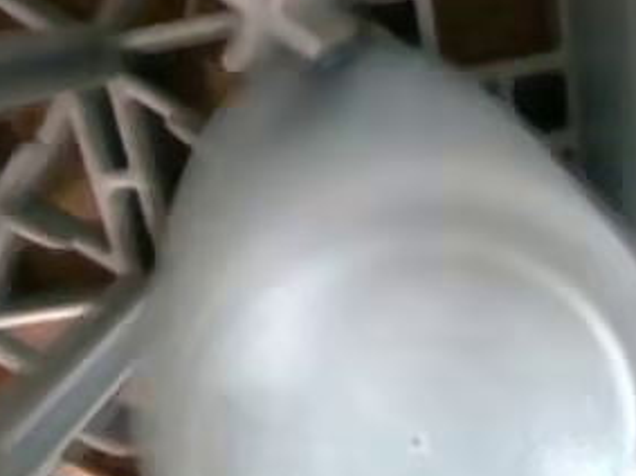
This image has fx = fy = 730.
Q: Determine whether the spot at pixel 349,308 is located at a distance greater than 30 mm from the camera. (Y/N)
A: Y
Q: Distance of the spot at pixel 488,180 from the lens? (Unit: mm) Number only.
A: 68
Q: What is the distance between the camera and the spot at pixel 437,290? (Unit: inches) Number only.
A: 2.6
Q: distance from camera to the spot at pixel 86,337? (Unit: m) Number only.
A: 0.143
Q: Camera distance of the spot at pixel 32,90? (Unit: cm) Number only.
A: 13.1
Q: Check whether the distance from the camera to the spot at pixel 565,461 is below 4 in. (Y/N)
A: Y
